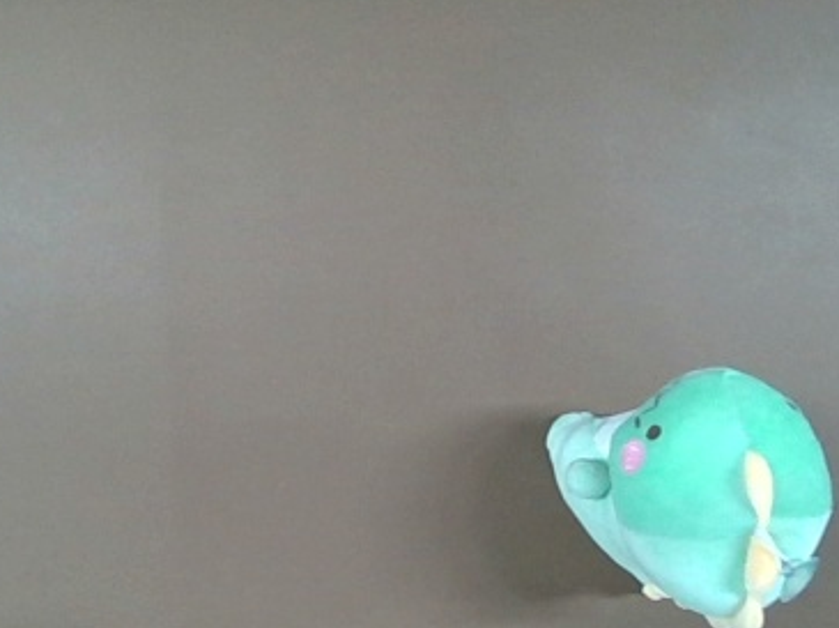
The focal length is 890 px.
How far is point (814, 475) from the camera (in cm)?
42.1
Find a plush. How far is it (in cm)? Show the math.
Position in the image: (704, 486)
Edges: (637, 408), (801, 588)
Size in pixels = √((801 - 637)² + (588 - 408)²) = 244 px
Real size ≈ 11.5 cm
Depth = focal length · real size / size in pixels = 890 · 11.5 / 244 = 41.9 cm
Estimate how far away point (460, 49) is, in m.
0.578
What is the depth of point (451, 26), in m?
0.577
